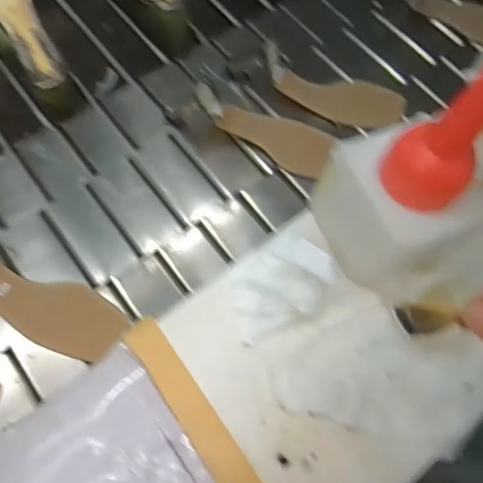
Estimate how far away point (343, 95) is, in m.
0.602
